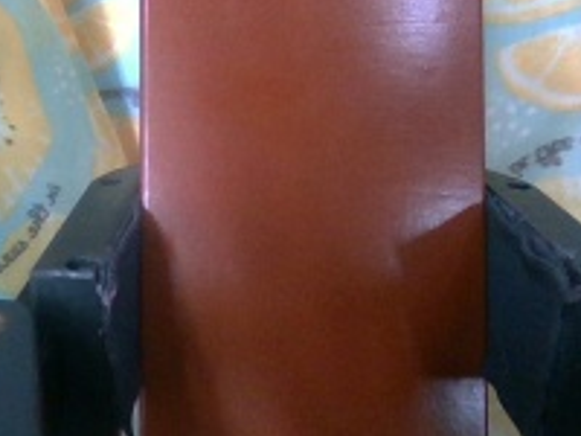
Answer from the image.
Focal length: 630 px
* **which nearer the spot at (550, 161) vs the spot at (172, 251):** spot at (172, 251)
* **the spot at (155, 280)–the spot at (431, 143) distance (millimeters):** 43
* **camera range to the spot at (155, 280) (millimeters):** 87
